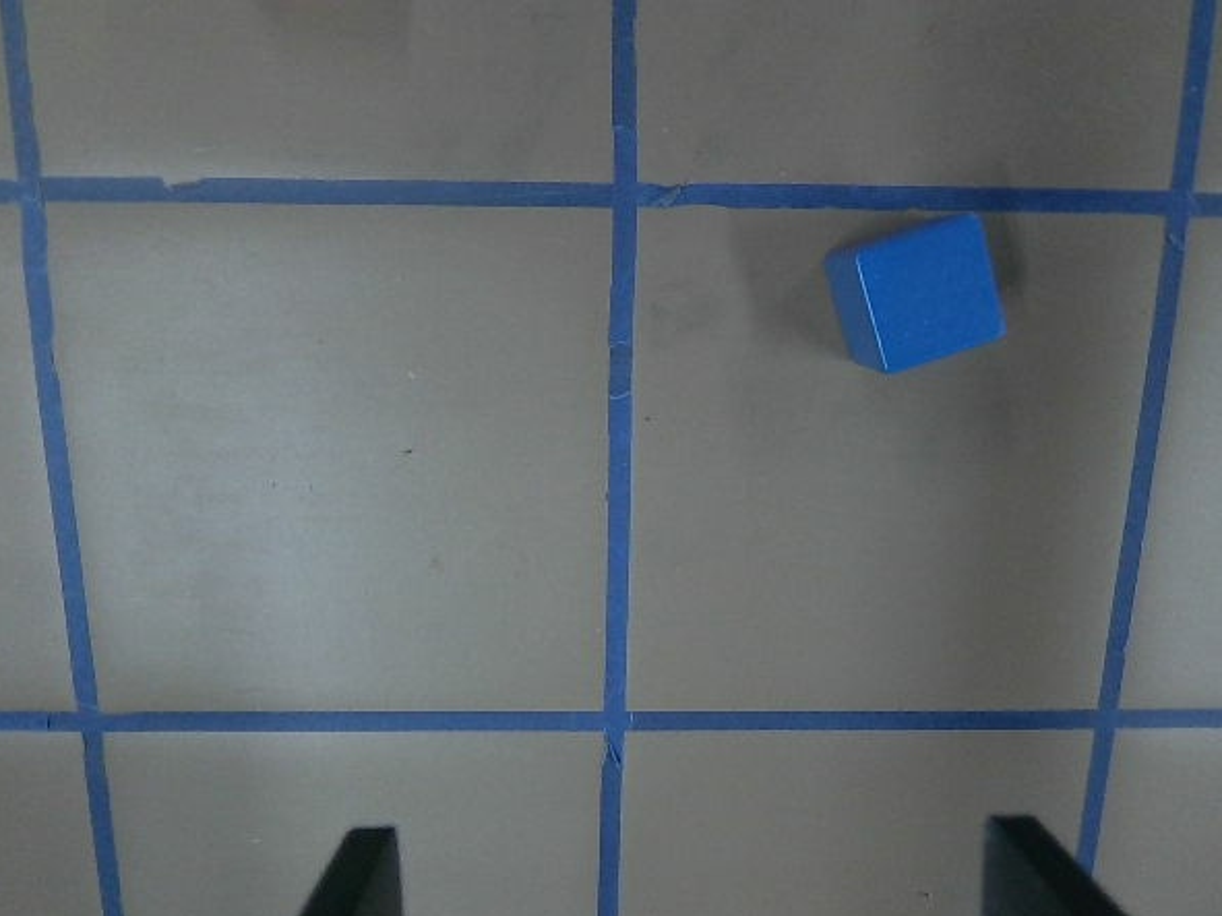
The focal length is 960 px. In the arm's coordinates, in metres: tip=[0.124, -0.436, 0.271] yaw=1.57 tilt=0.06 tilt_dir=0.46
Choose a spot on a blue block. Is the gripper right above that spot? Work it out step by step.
Blue block: at (914, 290)
Where the gripper would land: (624, 522)
Offset right in the image ≈ 0.110 m
Offset up in the image ≈ 0.098 m
Image right, in the arm's axes = (cos(yaw), sin(yaw)) = (cos(1.57), sin(1.57)) = (0.001, 1.000)
Image up, in the arm's axes = (-sin(yaw), cos(yaw)) = (-1.000, 0.001)
Move = offset right × image right + offset up × image up = 0.110 × (0.001, 1.000) + 0.098 × (-1.000, 0.001) = (-0.098, 0.110) m
New position = tip + move = (0.124, -0.436) + (-0.098, 0.110) = (0.026, -0.326) m
Length of the move = √((-0.098)² + 0.110²) = 0.147 m
Lined up (within 0.02 m)? 0.147 ≥ 0.02, so no
